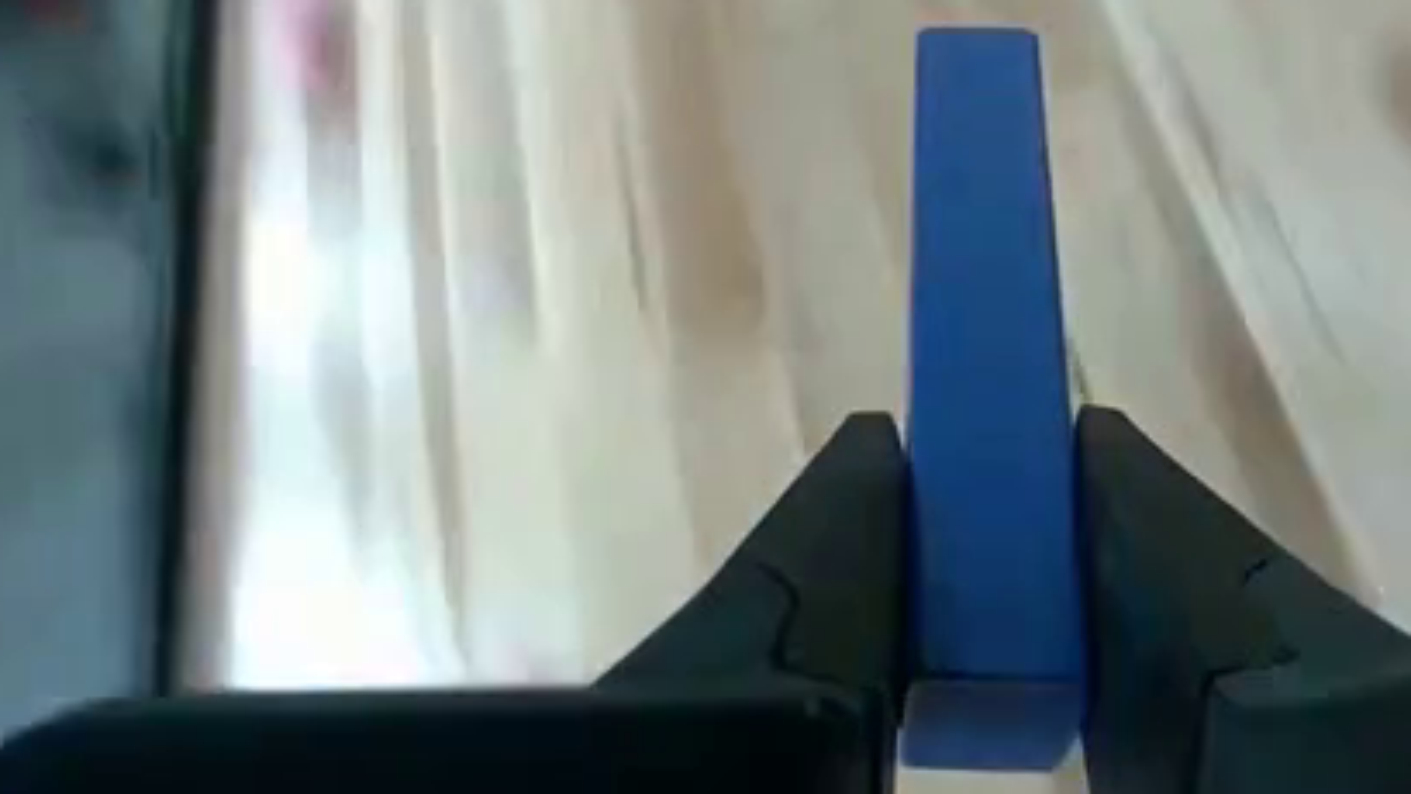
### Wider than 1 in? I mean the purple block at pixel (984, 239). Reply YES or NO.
NO.

